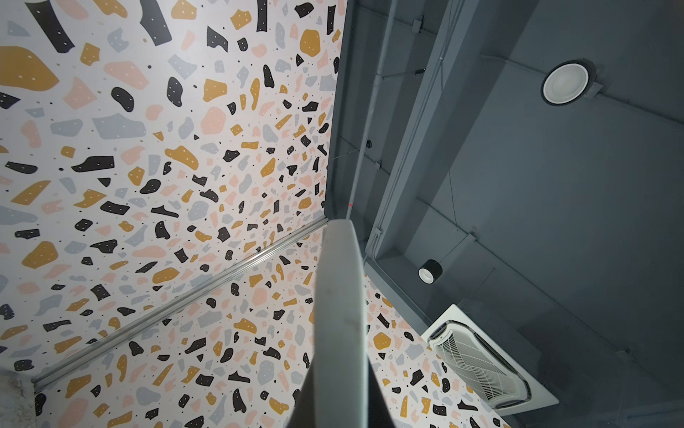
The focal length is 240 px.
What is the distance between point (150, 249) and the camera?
2.025 ft

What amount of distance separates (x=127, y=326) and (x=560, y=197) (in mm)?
2900

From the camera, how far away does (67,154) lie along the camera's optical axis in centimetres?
41.0

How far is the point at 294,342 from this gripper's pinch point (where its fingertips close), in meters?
0.786

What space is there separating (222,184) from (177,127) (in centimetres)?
17.8

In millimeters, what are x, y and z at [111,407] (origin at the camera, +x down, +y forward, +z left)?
(445, 616, 586)

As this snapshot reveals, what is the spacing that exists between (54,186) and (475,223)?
3013 millimetres

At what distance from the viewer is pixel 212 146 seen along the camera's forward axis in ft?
1.868

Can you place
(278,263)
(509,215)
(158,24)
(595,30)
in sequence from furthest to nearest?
(509,215) > (595,30) > (278,263) > (158,24)

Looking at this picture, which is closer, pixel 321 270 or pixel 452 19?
pixel 321 270

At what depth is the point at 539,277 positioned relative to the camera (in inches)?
95.06

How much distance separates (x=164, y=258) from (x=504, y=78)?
261.1 cm

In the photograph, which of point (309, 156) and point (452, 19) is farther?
point (452, 19)

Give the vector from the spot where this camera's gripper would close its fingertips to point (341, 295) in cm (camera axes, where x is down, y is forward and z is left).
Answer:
(-3.1, -2.6, -0.1)

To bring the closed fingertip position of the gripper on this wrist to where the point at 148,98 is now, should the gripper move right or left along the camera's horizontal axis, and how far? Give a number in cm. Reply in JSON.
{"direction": "left", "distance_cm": 34.7}

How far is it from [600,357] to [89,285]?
364.9 cm

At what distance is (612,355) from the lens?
2.184 metres

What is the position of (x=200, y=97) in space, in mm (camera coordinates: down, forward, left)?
(-241, 495, 284)

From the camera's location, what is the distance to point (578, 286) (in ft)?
7.242

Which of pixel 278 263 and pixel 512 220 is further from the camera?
pixel 512 220

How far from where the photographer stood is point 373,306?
0.936m

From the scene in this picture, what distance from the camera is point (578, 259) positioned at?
6.978ft

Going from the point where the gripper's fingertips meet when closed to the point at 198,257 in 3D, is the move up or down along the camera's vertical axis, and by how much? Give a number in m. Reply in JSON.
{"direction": "down", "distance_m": 0.051}

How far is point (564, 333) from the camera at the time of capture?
241.8 cm

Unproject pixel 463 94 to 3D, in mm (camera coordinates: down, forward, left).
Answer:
(-1119, 2241, -1176)

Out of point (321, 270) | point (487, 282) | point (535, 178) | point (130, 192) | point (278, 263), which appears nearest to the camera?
point (321, 270)

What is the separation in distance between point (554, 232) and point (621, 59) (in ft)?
4.078
